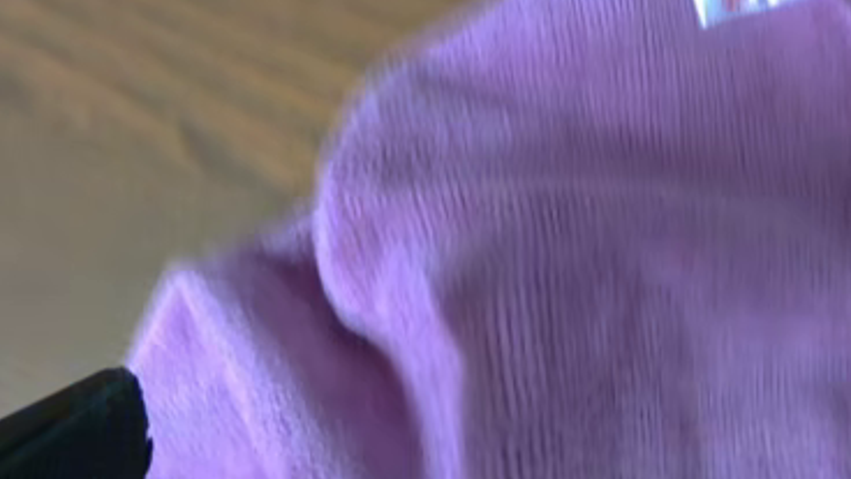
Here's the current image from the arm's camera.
The distance separating the purple cloth seen at (x=530, y=376) from the fingertips is 0.091 m.
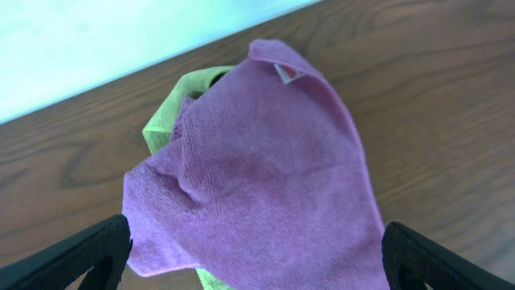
The distance separating the purple cloth seen at (x=251, y=206) from the fingertips is 0.097 m.
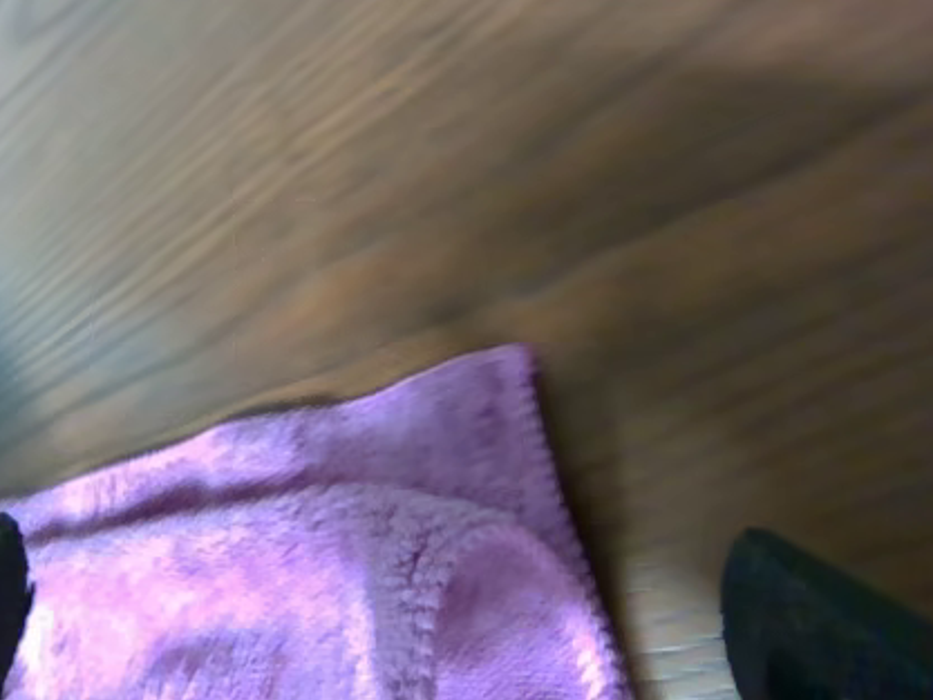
The distance separating the purple cloth seen at (x=314, y=564) from the fingertips is 0.068 m.
